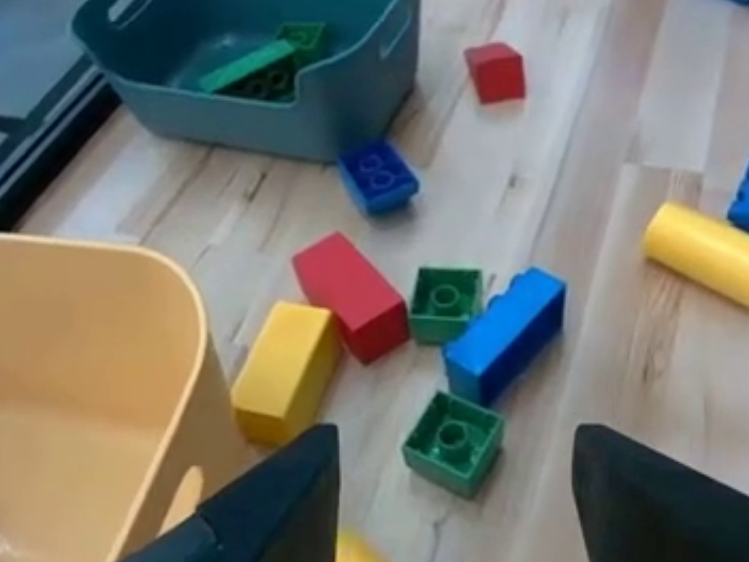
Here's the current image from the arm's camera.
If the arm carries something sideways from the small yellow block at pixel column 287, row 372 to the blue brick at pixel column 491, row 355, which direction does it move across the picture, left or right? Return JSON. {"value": "right"}
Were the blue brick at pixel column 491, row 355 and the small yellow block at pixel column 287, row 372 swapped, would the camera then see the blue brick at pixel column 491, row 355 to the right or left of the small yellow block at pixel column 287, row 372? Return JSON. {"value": "left"}
